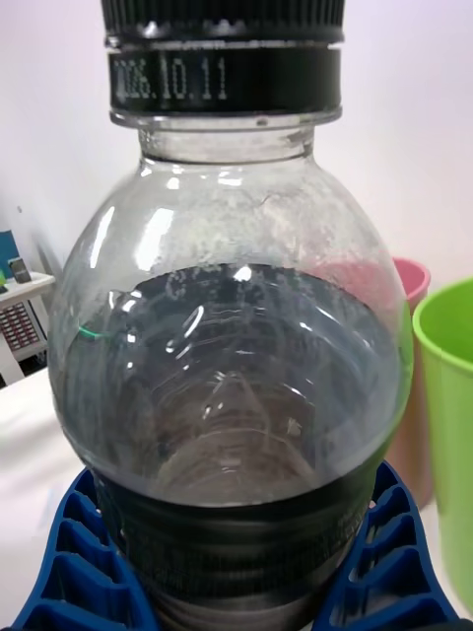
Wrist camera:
- Let me know the depth of the spot at (x=458, y=241).
Options: 39.6 in | 18.6 in | 8.7 in | 4.1 in
- 18.6 in
- Distance of the spot at (x=355, y=174) from camera < 40 in?
Options: No | Yes
- Yes
- Can you see whether the spot at (x=450, y=492) or the spot at (x=457, y=256) is farther from the camera?
Options: the spot at (x=450, y=492) | the spot at (x=457, y=256)
- the spot at (x=457, y=256)
- The spot at (x=47, y=534) and the spot at (x=432, y=538): which of them is farther from the lens?
Options: the spot at (x=432, y=538) | the spot at (x=47, y=534)
- the spot at (x=47, y=534)
- Let me know whether the spot at (x=408, y=107) is farther from the camera than 12 in.
Options: No | Yes
- Yes
- dist the spot at (x=450, y=492) to the spot at (x=47, y=534)?
Options: 5.4 in | 30.8 in | 9.7 in | 17.3 in
- 17.3 in
- Checking: how far is the spot at (x=408, y=107) from the spot at (x=355, y=174)?
Options: 8.2 in | 1.0 in | 4.1 in | 2.0 in
- 4.1 in
